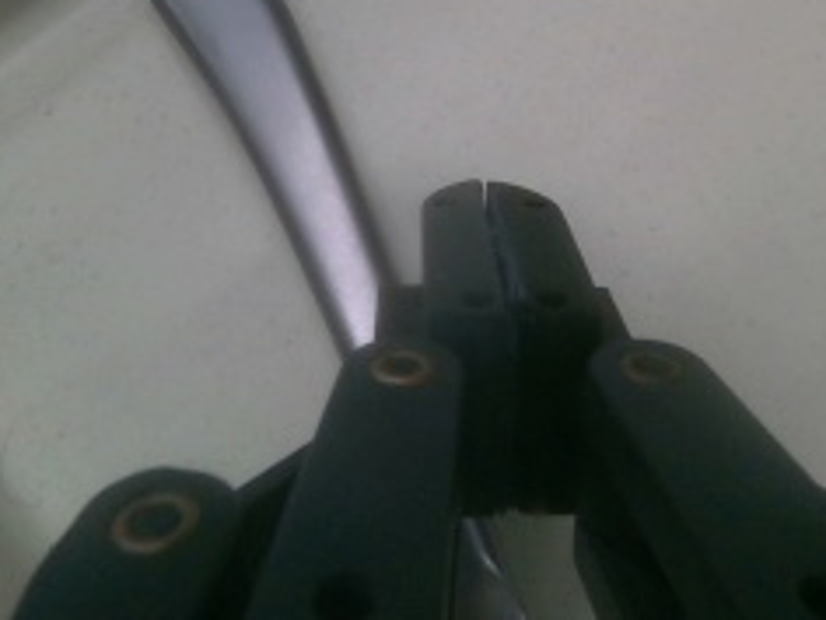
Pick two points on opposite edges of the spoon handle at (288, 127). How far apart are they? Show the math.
True size ~ 1.4 cm
Endpoints: (248, 149), (328, 106)
Apparent size = sqrt((328 - 248)**2 + (149 - 106)**2) = 91 px
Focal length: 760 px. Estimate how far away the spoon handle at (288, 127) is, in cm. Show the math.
Depth = focal length * true size / apparent size = 760 * 1.4 / 91 = 11.7 cm
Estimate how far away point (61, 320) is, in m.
0.11
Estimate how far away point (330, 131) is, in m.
0.12
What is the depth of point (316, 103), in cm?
12.0
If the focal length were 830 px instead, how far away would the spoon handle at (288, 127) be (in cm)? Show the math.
Depth = focal length * true size / apparent size = 830 * 1.4 / 91 = 12.8 cm
